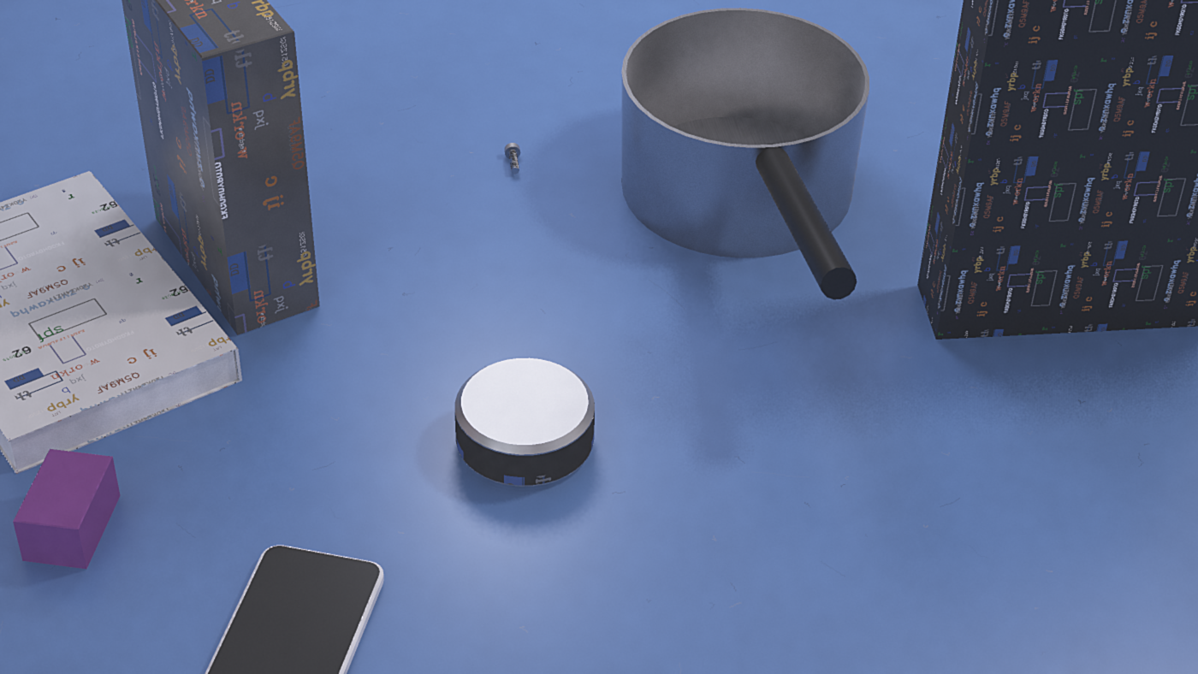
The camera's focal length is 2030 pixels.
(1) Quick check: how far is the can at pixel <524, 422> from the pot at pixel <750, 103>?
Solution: 0.40 metres
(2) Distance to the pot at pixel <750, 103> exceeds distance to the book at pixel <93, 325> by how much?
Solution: 0.22 metres
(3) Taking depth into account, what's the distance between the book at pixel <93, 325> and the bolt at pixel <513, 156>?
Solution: 0.34 metres
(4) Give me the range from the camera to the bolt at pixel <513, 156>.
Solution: 1.46 metres
